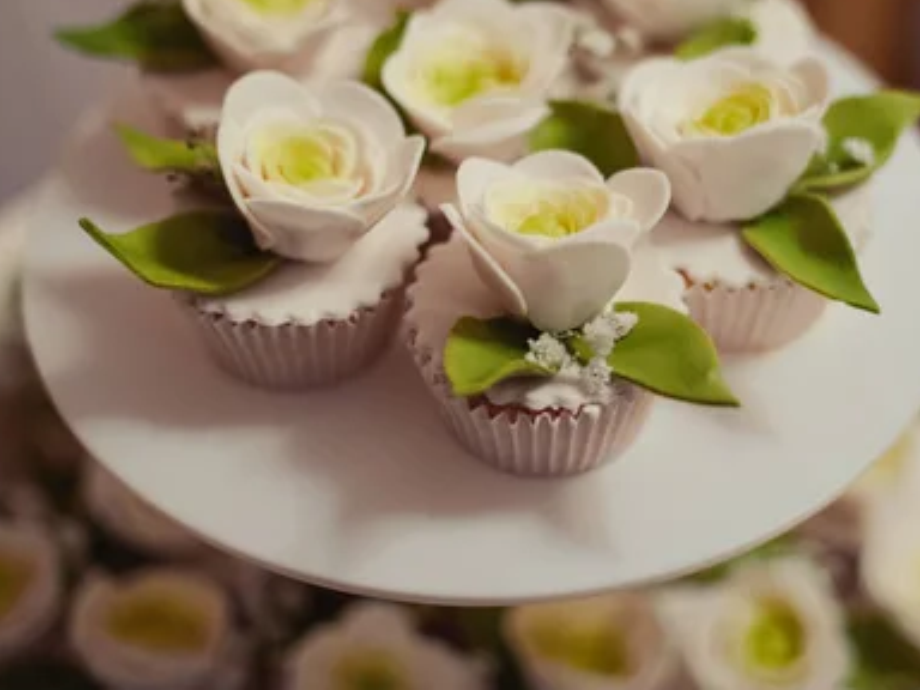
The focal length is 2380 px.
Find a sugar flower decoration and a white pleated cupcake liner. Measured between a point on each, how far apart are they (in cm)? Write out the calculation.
Sugar flower decoration: pixel (554, 231), depth ≈ 58.8 cm
White pleated cupcake liner: pixel (535, 430), depth ≈ 58.7 cm
Offset across the image ≈ 4.9 cm
Depth offset = 58.8 − 58.7 = 0.1 cm
Straight-line distance = √(offset across the image² + depth offset²) = √(4.9² + 0.1²) = 4.9 cm
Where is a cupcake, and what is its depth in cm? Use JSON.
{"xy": [243, 15], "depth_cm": 65.7}
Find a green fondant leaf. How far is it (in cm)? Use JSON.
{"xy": [190, 252], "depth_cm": 60.8}
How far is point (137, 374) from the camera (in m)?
0.62
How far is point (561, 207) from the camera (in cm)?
59.7
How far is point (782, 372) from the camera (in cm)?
63.4
